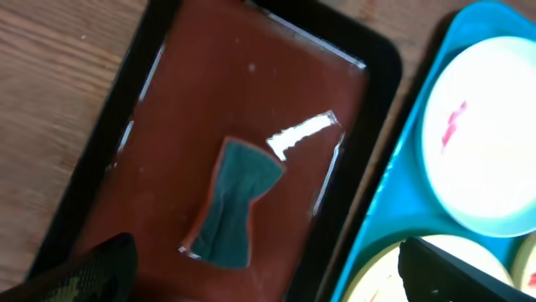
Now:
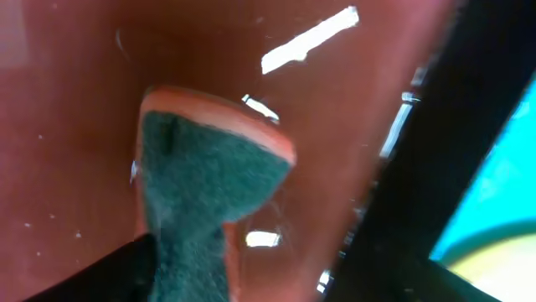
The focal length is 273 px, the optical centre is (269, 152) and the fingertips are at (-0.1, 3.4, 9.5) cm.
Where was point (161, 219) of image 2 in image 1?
[223, 192]
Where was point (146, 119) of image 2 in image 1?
[227, 142]
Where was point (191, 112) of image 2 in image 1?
[246, 144]
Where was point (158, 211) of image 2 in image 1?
[223, 189]
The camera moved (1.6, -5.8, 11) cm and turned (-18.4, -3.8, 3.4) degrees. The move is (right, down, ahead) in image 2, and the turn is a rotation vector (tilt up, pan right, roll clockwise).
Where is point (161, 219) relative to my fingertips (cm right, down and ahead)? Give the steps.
In image 1: (223, 192)
Lens distortion: small
Without the rotation = (223, 192) rotated by (18.4, 3.8, -3.4) degrees = (241, 106)
Disparity in y = 106 - 219 = -113 px
Pixels from centre = 106 - 152 = -46 px
Depth = (focal length * move down - pixels from centre * move ahead) / disparity = (273 * (-5.8) - (-46) * 11) / (-113) = (-1583.4 - (-506)) / (-113) = -1077.4 / (-113) = 9.5 cm
Right of the camera = (x - centre x) * depth / focal length = (161 - 269) * 9.5 / 273 = -3.8 cm
Down from the camera = (y - centre y) * depth / focal length = (219 - 152) * 9.5 / 273 = 2.3 cm
Offset = (right, down, depth) - fingertips = (-3.8, 2.3, 9.5) - (-0.1, 3.4, 9.5) = (-3.7, -1.1, 0.0) cm
Would the fingertips close on that exact spot? maybe
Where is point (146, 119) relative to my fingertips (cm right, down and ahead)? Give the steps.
In image 1: (227, 142)
Lens distortion: small
Without the rotation = (227, 142) rotated by (18.4, 3.8, -3.4) degrees = (240, 53)
Disparity in x = 240 - 146 = 94 px
Pixels from centre = 240 - 269 = -29 px
Depth = (focal length * move right - pixels from centre * move ahead) / disparity = (273 * 1.6 - (-29) * 11) / 94 = (436.8 - (-319)) / 94 = 755.8 / 94 = 8.0 cm
Right of the camera = (x - centre x) * depth / focal length = (146 - 269) * 8.0 / 273 = -3.6 cm
Down from the camera = (y - centre y) * depth / focal length = (119 - 152) * 8.0 / 273 = -1.0 cm
Offset = (right, down, depth) - fingertips = (-3.6, -1.0, 8.0) - (-0.1, 3.4, 9.5) = (-3.5, -4.4, -1.5) cm
Would the fingertips close on that exact spot? no
